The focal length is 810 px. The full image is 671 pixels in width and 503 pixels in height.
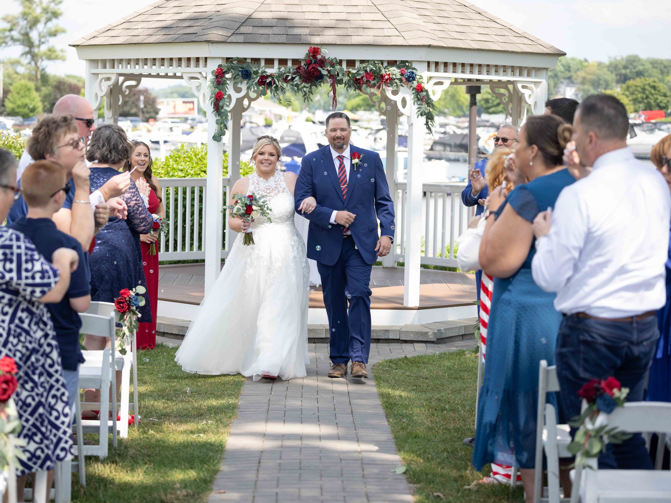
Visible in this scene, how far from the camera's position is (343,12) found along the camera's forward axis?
9166mm

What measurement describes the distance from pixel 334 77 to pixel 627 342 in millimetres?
5781

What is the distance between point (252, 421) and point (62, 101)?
8.33ft

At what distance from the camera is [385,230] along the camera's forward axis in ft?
23.0

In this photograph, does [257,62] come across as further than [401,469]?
Yes

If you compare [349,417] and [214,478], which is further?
[349,417]

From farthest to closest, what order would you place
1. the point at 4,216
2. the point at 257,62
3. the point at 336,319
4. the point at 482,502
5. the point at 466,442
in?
the point at 257,62, the point at 336,319, the point at 466,442, the point at 482,502, the point at 4,216

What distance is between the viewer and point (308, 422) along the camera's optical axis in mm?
5791

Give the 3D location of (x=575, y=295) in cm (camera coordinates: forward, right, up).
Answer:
(331, 98, -18)

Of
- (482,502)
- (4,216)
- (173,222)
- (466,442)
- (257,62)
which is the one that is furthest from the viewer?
(173,222)

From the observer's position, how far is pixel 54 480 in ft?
13.9

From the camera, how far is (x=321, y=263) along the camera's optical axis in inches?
274

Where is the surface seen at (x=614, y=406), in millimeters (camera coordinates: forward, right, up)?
(3069, 1053, -587)

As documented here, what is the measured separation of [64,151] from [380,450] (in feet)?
8.91

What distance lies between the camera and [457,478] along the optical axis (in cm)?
469

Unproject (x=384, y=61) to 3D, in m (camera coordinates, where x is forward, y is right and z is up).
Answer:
(8.65, 0.53, 2.03)

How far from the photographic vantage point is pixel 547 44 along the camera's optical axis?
31.6 ft

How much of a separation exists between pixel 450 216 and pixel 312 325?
406cm

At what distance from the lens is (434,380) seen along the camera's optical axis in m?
7.20

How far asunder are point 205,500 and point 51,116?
2.17 meters

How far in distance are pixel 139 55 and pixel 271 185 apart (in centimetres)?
294

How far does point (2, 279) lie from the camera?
316 centimetres

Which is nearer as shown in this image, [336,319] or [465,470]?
[465,470]
